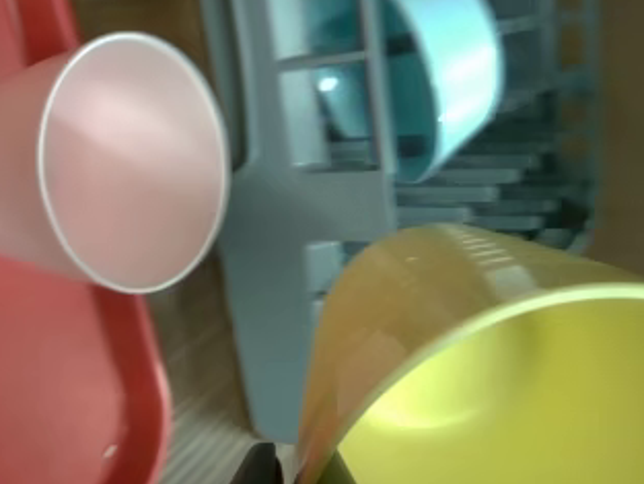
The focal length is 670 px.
the depth at the cup wall near (607, 443)? Tell me briefly. -> The camera sees the cup wall near (607, 443) at a depth of 0.127 metres.
the depth at point (36, 50)? Tell me briefly. -> The camera sees point (36, 50) at a depth of 0.254 metres.
the depth at point (128, 112)? Tell me briefly. -> The camera sees point (128, 112) at a depth of 0.225 metres.
